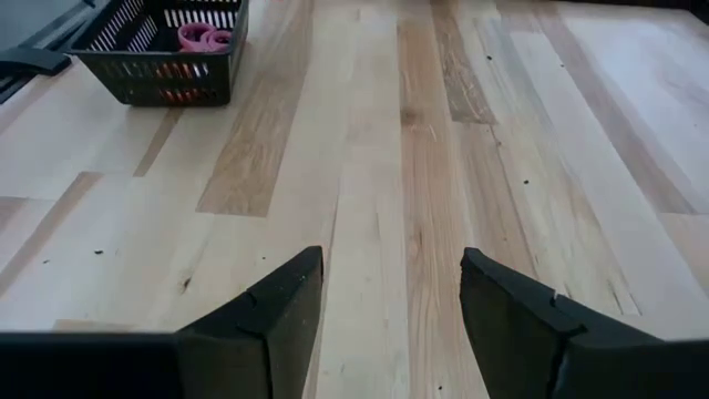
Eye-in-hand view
How far forward is the pink scissors, measured from the fingertips along where the gripper points?

I'd say 28.7 cm.

Estimate the sideways and vertical offset of the pink scissors from the gripper's line of sight.

Correction is 15.9 cm left and 8.1 cm up.

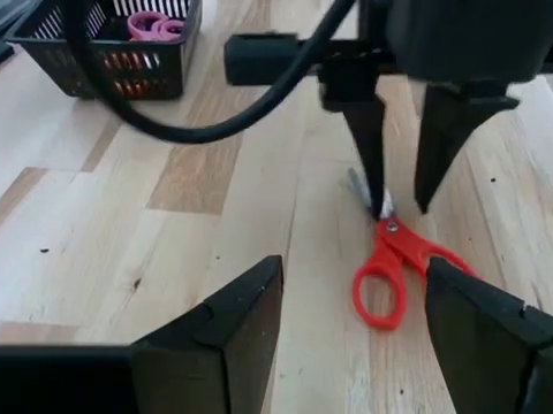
How far forward is the pink scissors @ <152, 28>, measured from the fingertips along where the gripper points?

I'd say 28.5 cm.

Estimate the sideways and vertical offset of the pink scissors @ <152, 28> from the gripper's line of sight.

Correction is 16.2 cm left and 9.1 cm up.

